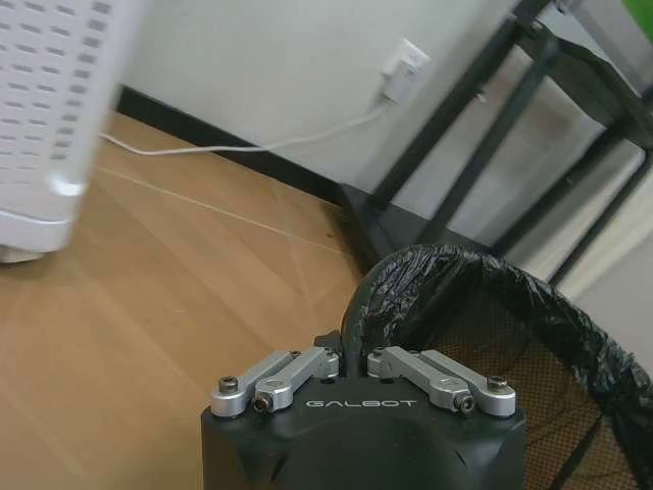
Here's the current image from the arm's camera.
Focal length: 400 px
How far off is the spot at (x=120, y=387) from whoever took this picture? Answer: 41.7 cm
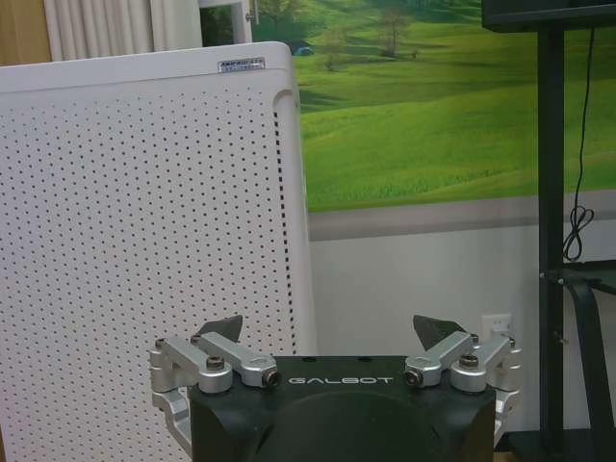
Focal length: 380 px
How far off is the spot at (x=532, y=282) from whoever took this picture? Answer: 108.7 cm
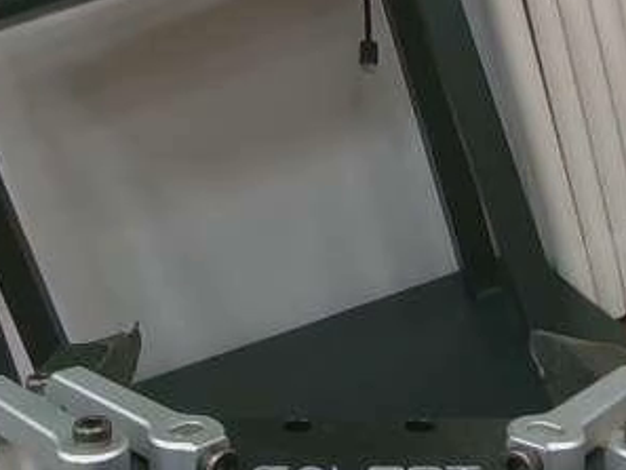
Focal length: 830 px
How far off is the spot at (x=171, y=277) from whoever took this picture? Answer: 109.4 cm
